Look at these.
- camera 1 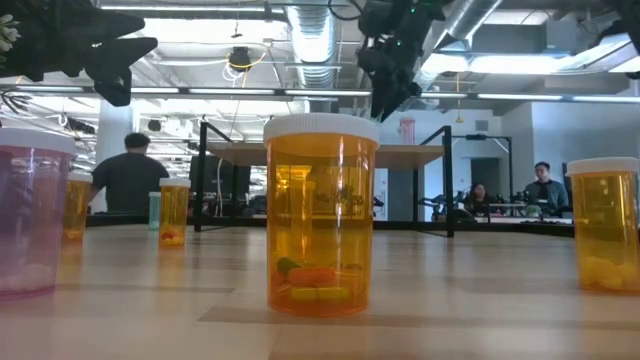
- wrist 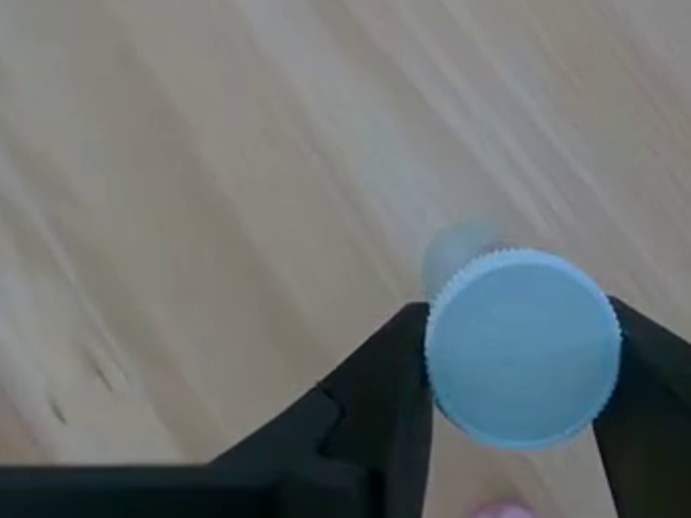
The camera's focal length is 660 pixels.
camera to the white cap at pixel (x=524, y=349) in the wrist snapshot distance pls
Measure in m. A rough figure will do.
0.09 m

